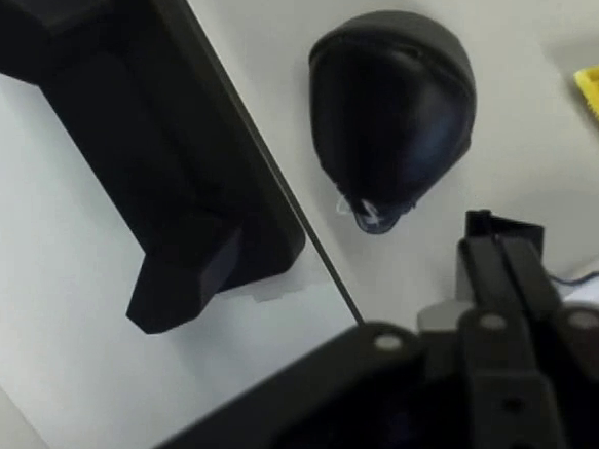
Operator: Roughly how far is the black stand seen at [144, 125] from the spot at [423, 79] in the actual scene? Roughly is fine. Write numbers in words.
Robot: four inches
Operator: Give the 3D distance separating the spot at [357, 228] and the spot at [474, 279]. Roughly is fine. Write numbers in words.
Robot: six inches
Operator: distance from camera to the black stand seen at [144, 125]? Roughly is fine. Write numbers in words.
Robot: eleven inches
Operator: So how far is the spot at [465, 249] from the spot at [253, 342]? Roughly is fine. Write numbers in words.
Robot: seven inches
